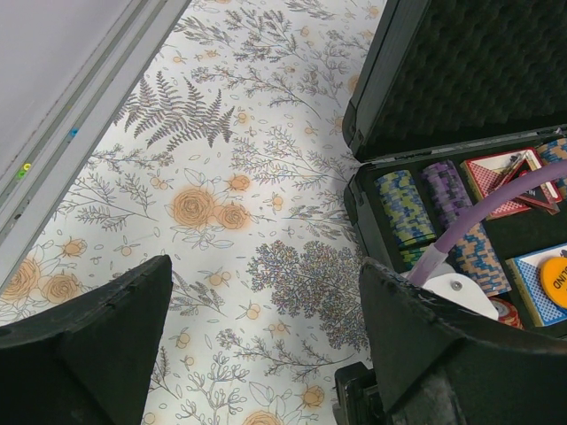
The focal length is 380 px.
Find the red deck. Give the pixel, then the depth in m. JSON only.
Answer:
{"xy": [503, 173], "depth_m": 0.404}

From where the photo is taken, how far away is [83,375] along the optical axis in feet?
0.252

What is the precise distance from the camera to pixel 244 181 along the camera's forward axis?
40.7 centimetres

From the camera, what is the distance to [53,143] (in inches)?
15.97

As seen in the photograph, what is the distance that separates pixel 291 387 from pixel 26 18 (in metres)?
0.425

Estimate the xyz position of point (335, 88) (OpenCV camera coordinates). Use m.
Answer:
(0.064, -0.154, 0.476)

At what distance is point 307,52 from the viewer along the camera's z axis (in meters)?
0.489

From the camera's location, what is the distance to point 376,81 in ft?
1.014

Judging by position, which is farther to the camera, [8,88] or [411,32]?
[8,88]

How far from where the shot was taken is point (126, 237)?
362 mm

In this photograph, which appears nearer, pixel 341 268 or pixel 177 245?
pixel 177 245

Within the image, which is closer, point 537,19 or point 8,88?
point 537,19

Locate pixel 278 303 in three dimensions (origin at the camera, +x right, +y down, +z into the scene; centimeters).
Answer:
(-0.5, 8.8, 36.8)

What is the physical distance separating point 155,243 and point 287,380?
0.585 feet

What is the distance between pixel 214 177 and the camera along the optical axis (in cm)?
40.2

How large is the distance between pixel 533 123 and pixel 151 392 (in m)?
0.485

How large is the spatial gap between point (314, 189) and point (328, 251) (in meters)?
0.070

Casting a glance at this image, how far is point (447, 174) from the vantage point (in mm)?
379
